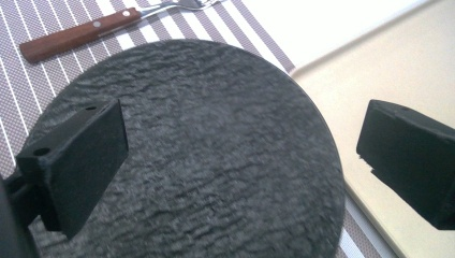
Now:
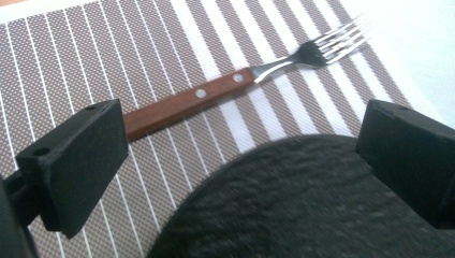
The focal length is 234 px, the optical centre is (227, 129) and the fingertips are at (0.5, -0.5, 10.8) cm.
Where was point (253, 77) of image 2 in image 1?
[139, 14]
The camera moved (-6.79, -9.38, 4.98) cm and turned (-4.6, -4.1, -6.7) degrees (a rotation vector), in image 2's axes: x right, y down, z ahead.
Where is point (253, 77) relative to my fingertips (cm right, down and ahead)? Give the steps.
Match in image 1: (139, 14)
Lens distortion: small
Corrected for the turn = (139, 14) rotated by (4.6, 4.1, 6.7) degrees = (169, -16)
Shift in y = -16 - 77 = -93 px
Pixels from centre = -16 - 129 = -145 px
Depth = (focal length × move down - pixels from centre × move ahead) / shift = (234 × (-9.38) - (-145) × 4.98) / (-93) = (-2194.92 - (-722.1)) / (-93) = -1472.82 / (-93) = 15.8 cm
Right of the camera = (x - centre x) × depth / focal length = (253 - 227) × 15.8 / 234 = 1.8 cm
Down from the camera = (y - centre y) × depth / focal length = (77 - 129) × 15.8 / 234 = -3.5 cm
From the fingertips = (right, down, depth) - fingertips = (1.8, -3.5, 15.8) - (0.5, -0.5, 10.8) = (1.3, -3.0, 5.0) cm
If I closed now, would that point be between the fingertips? no
